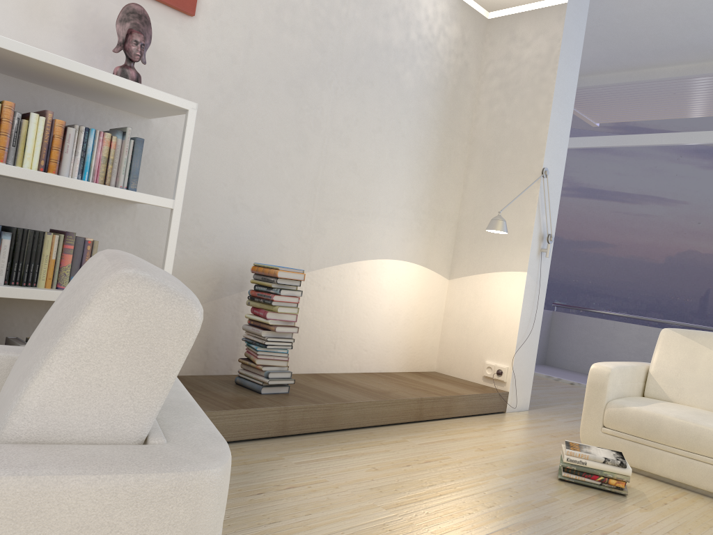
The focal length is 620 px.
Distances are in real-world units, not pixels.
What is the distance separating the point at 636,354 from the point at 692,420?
462cm

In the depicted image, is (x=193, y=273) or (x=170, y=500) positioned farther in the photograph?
(x=193, y=273)

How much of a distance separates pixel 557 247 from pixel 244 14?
28.2ft

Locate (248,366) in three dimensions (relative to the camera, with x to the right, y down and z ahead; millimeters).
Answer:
(-609, 555, 3476)

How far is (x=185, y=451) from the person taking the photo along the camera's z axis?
0.94 meters

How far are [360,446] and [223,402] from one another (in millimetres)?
745

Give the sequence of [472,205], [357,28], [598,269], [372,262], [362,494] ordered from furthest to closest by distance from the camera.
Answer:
[598,269], [472,205], [372,262], [357,28], [362,494]

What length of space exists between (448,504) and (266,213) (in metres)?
2.03

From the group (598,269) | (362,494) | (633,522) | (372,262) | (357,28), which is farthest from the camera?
(598,269)

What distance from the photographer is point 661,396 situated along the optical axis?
3.95m

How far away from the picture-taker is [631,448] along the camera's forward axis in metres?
3.52

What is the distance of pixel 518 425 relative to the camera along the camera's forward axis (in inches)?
171

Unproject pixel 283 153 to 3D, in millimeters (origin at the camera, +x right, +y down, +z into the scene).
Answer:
(-453, -709, 3845)

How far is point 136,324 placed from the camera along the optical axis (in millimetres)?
946

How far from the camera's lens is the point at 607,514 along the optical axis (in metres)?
2.73

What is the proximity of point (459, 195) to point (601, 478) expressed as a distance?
107 inches

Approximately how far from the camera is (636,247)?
10.8m

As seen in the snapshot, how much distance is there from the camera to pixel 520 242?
15.7 ft

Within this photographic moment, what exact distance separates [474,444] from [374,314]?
4.33 feet

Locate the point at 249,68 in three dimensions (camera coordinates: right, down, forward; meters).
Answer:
(-0.62, -1.16, 3.61)

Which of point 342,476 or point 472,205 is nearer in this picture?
point 342,476

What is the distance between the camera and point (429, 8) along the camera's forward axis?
15.4 feet

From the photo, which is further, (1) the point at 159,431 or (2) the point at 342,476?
(2) the point at 342,476
